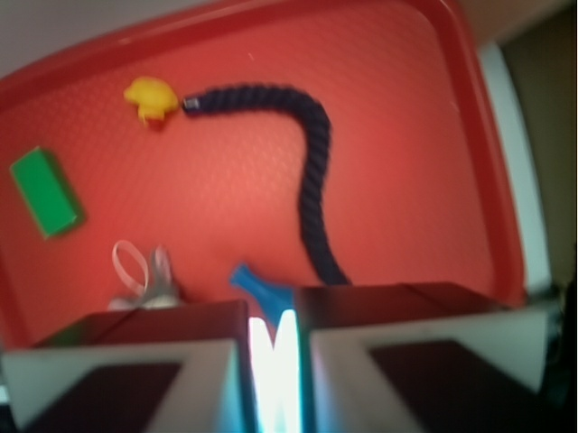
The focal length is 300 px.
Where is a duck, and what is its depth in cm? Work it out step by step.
Position in the image: (151, 96)
Opposite edges: (137, 108), (168, 86)
Apparent size = sqrt((168 - 137)^2 + (108 - 86)^2) = 38 px
Physical size: about 2.6 cm
Depth = focal length * physical size / apparent size = 300 * 2.6 / 38 = 20.5 cm
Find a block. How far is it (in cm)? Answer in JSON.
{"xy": [43, 193], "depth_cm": 20.6}
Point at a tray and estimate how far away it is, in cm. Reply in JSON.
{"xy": [424, 162], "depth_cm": 22.2}
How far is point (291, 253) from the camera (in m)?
0.22
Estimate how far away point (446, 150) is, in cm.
22.2
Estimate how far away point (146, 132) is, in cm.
21.4
